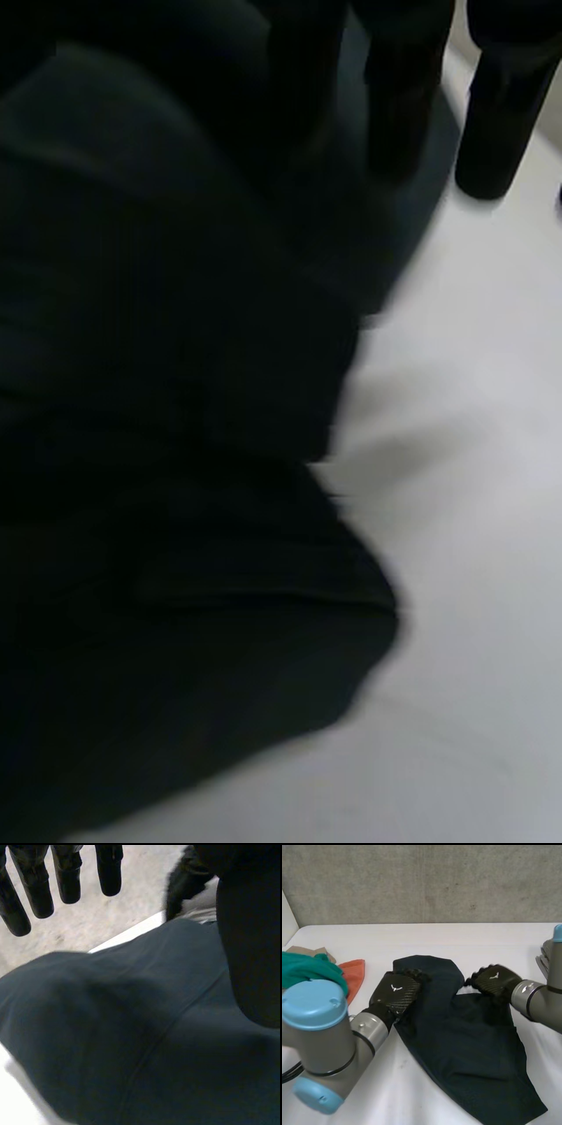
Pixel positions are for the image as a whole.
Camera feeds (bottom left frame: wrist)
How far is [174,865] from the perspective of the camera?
98.5cm

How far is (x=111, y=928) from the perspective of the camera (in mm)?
815

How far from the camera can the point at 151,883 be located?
36.04 inches

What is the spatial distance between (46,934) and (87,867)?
0.24m

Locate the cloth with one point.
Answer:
[122, 1048]

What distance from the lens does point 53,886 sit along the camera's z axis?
2.201ft

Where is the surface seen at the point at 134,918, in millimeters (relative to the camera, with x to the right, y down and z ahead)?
(-20, -232, 876)

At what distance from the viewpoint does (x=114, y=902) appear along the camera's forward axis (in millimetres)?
815

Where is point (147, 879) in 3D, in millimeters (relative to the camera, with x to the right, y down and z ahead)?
(27, -377, 905)

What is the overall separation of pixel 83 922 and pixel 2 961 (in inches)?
10.26

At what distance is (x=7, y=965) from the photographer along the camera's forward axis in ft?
2.00

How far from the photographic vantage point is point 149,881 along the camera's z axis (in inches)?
35.73

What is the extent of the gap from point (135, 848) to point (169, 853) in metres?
0.17

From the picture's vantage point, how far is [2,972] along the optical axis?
1.983 feet

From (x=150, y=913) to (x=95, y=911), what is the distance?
0.23 m
